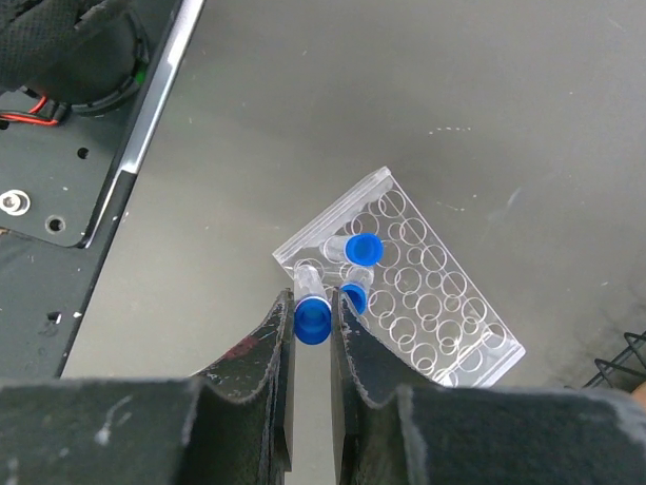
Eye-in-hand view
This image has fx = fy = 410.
By my estimate, the surface at (406,108) is 0.254m from the camera.
The distance from the camera to the surface at (431,367) is 0.246m.
The camera sees the surface at (73,107) at a depth of 0.211m.
In the depth comparison of the surface at (541,225) and the surface at (61,161), the closer one is the surface at (61,161).
In camera coordinates, the surface at (628,196) has a depth of 0.279m.
